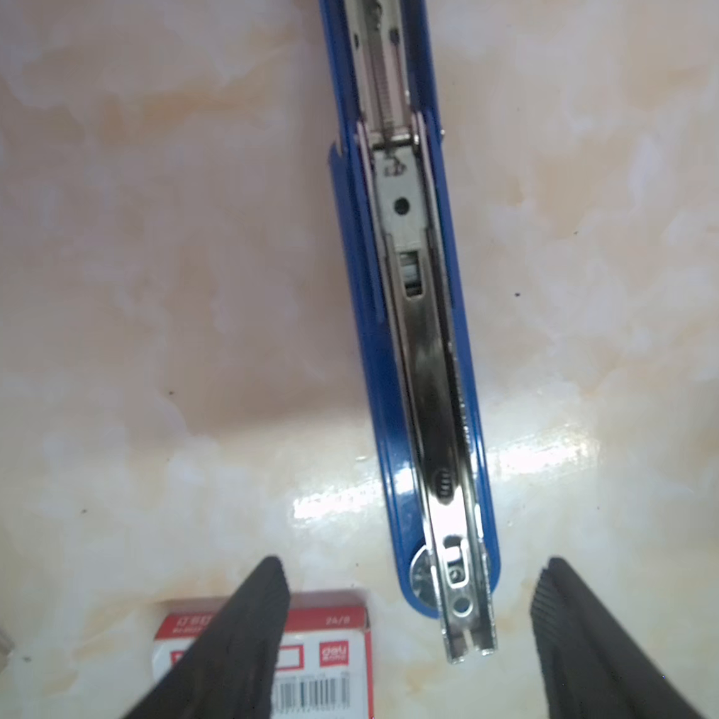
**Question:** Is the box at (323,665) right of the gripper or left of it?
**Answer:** Going by the photo, left.

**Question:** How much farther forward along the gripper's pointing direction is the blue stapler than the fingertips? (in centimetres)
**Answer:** That'd be 5 centimetres.

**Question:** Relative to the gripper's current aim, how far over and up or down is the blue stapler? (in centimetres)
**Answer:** Shift it 0 centimetres left and 8 centimetres up.

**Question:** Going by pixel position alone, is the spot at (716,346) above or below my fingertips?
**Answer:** In the camera image, the spot at (716,346) is above the fingertips.

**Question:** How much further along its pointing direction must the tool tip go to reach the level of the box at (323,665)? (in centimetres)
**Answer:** The box at (323,665): 2 centimetres.

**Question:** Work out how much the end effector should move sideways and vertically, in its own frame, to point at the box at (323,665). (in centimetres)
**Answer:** Move 3 centimetres left and 7 centimetres down.

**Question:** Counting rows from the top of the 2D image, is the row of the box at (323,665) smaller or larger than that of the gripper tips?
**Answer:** The row number is larger for the box at (323,665).

